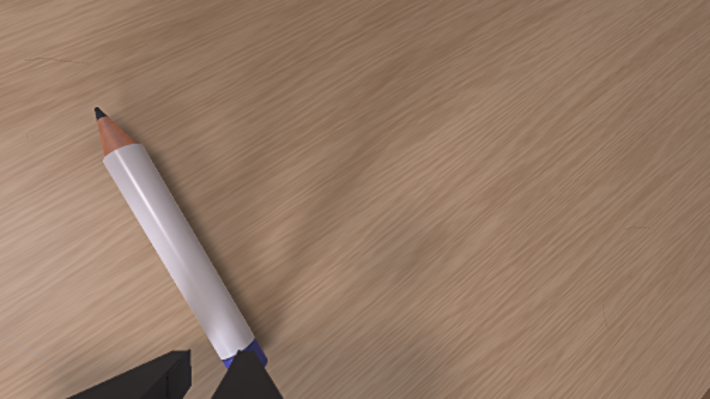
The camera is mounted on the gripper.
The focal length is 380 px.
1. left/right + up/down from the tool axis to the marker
16 mm left and 48 mm up in the gripper's own frame.
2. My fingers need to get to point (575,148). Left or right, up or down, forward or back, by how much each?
Should be 199 mm right, 96 mm up and 97 mm forward.
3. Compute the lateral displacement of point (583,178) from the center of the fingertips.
For point (583,178): 205 mm right.
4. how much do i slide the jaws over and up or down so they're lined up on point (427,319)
Move 98 mm right and 3 mm up.
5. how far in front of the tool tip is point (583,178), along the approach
About 96 mm along the axis.
